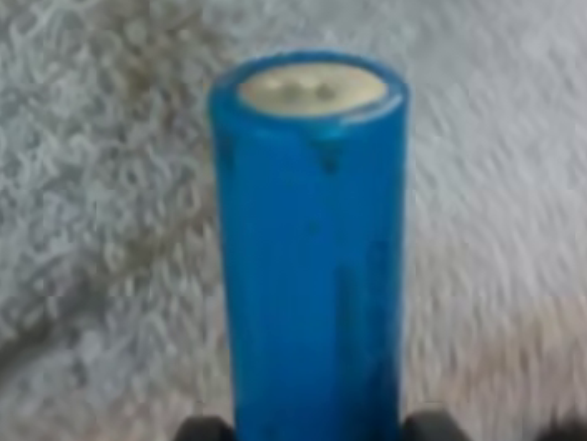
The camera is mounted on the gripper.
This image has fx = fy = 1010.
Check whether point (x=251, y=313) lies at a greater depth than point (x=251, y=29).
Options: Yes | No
No
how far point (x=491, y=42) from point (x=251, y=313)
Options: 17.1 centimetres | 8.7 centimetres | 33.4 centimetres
8.7 centimetres
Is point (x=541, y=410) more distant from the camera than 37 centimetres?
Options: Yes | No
No
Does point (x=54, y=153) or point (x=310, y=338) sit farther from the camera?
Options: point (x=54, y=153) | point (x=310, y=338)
point (x=54, y=153)
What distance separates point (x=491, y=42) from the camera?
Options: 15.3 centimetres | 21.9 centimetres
15.3 centimetres
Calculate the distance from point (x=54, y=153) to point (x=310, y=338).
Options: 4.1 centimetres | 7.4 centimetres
7.4 centimetres
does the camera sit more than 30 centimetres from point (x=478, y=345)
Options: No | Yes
No
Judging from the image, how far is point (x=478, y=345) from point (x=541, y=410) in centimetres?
1.7 centimetres
